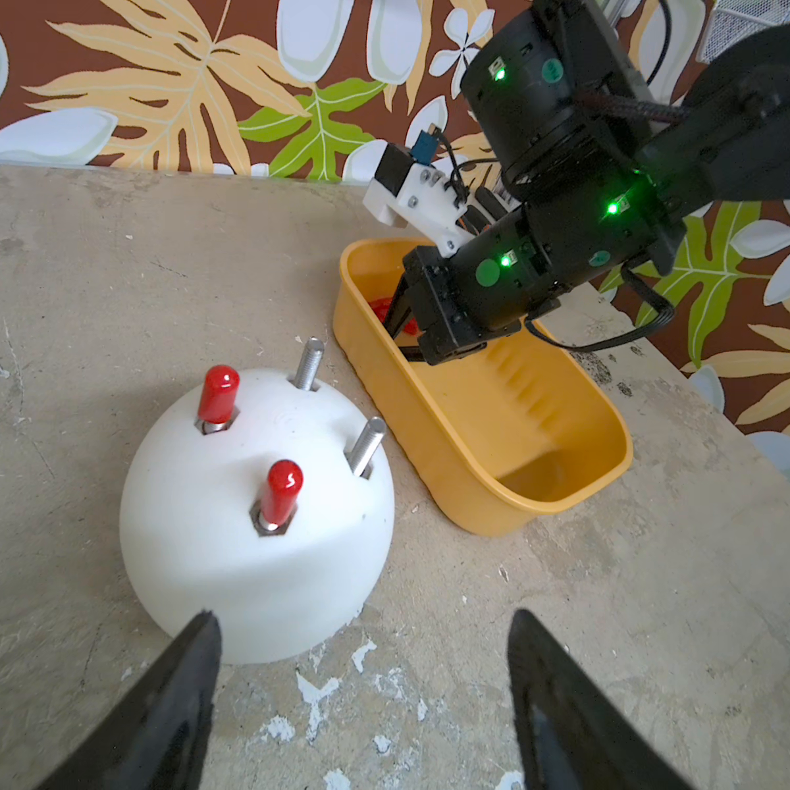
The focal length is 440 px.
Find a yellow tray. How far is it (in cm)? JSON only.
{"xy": [511, 434], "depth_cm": 38.0}
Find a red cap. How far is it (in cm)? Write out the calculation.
Location: (222, 382)
Endpoints: (212, 424), (225, 365)
Apparent size = √((225 - 212)² + (424 - 365)²) = 60 px
Physical size ≈ 2.2 cm
Depth = focal length × physical size / apparent size = 440 × 2.2 / 60 = 16.1 cm
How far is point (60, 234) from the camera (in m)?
0.35
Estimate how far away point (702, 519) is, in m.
0.40
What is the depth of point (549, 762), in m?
0.08
